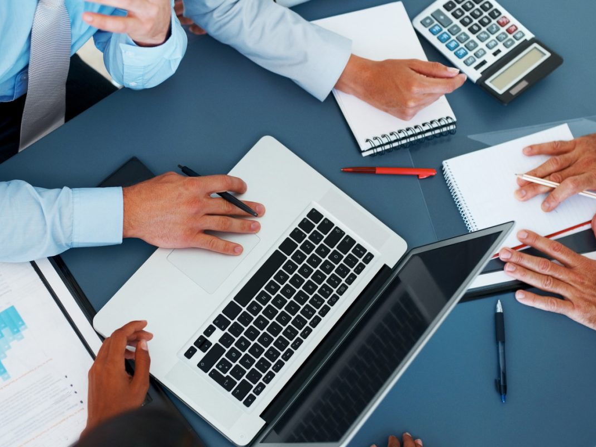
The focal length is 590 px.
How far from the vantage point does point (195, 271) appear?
1.01 metres

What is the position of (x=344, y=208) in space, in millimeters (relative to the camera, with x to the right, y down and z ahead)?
(85, -28, 1069)

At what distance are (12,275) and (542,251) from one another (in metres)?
0.94

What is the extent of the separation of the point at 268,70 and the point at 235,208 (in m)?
0.31

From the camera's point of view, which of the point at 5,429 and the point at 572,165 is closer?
the point at 5,429

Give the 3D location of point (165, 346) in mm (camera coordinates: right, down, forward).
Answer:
(-219, 202, 963)

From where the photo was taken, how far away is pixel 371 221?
42.0 inches

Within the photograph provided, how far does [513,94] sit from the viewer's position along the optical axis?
3.81 ft

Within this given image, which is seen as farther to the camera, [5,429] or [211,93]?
[211,93]

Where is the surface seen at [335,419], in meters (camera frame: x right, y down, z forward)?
(0.05, 0.28, 0.84)

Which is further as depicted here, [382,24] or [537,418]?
[382,24]

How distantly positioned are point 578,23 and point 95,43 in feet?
3.29

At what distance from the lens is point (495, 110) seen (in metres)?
1.18

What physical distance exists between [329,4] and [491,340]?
74 centimetres

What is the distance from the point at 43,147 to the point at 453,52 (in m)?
0.81

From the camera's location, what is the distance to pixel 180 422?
93cm

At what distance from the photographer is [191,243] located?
100 cm

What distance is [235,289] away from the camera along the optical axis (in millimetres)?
1002

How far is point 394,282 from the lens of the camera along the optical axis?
1.00m

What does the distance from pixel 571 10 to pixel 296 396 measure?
99 cm

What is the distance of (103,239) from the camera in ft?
3.30
